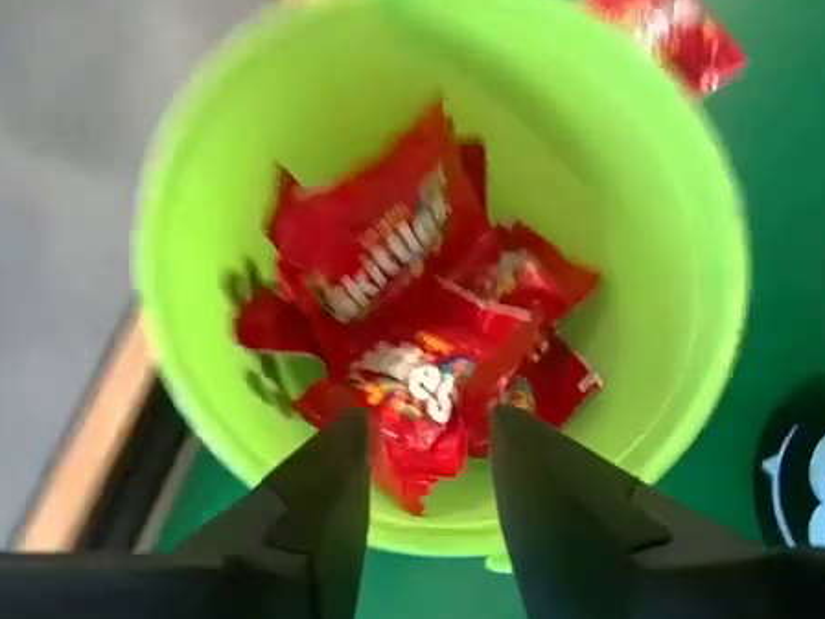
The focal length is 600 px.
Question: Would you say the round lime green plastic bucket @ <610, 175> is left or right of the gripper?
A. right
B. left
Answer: A

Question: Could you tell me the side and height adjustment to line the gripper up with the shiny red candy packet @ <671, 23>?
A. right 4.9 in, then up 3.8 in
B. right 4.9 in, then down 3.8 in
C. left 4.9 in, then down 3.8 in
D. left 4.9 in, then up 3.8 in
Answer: A

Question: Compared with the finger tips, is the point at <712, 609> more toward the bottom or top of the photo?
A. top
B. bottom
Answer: B

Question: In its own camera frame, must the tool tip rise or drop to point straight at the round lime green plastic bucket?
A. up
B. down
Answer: A

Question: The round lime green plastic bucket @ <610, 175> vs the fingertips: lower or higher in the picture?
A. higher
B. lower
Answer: A

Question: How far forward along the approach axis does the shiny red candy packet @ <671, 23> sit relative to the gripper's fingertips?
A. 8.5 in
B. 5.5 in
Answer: A

